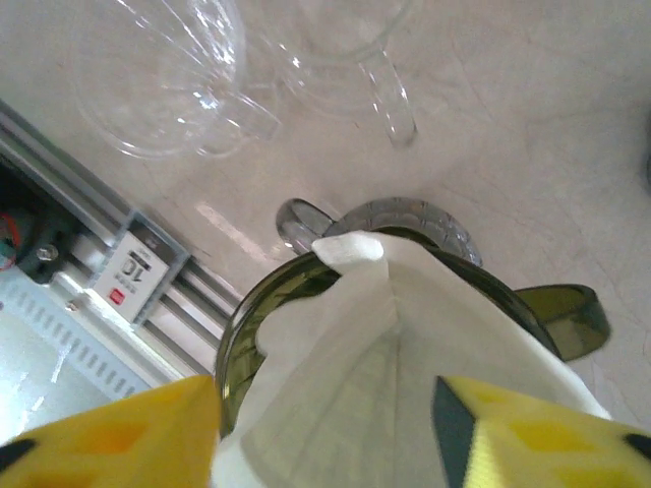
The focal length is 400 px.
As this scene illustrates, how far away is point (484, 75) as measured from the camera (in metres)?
0.250

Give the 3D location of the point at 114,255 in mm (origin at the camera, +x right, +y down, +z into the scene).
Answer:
(-166, 8, 319)

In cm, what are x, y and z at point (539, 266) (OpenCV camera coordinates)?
(14.4, 1.4, 26.1)

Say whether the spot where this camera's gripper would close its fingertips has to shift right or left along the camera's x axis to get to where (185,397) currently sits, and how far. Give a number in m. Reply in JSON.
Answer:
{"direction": "left", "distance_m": 0.028}

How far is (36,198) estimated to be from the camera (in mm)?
327

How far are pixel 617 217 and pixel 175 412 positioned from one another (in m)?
0.278

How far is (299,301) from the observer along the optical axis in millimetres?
117

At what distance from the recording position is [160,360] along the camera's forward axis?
1.110 feet

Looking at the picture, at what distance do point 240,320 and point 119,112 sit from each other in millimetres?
264

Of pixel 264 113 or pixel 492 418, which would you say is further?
pixel 264 113

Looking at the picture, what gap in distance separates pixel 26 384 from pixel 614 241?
0.500m

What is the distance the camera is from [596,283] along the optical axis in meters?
0.255

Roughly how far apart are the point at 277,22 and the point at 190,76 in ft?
0.243

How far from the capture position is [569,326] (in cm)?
11.4

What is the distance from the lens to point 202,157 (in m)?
0.301

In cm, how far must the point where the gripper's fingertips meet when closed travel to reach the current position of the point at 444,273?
4.0

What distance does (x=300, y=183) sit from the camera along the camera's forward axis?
0.288 m

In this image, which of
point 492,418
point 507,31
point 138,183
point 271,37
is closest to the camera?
point 492,418

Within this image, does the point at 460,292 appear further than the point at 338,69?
No

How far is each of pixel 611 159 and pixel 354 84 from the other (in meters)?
0.167

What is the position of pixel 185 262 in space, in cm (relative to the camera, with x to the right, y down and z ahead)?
(-10.8, 1.4, 31.8)

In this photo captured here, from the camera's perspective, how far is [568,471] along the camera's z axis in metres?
0.056

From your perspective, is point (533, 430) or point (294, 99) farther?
point (294, 99)

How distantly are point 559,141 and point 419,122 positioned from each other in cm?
8.7

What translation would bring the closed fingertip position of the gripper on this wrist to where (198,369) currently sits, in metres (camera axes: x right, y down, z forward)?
(-0.103, 0.069, 0.240)

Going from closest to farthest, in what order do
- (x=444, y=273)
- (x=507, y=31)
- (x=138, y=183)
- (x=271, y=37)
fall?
(x=444, y=273) → (x=507, y=31) → (x=271, y=37) → (x=138, y=183)

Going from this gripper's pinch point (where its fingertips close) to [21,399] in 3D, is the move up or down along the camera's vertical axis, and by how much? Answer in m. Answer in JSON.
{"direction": "down", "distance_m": 0.113}
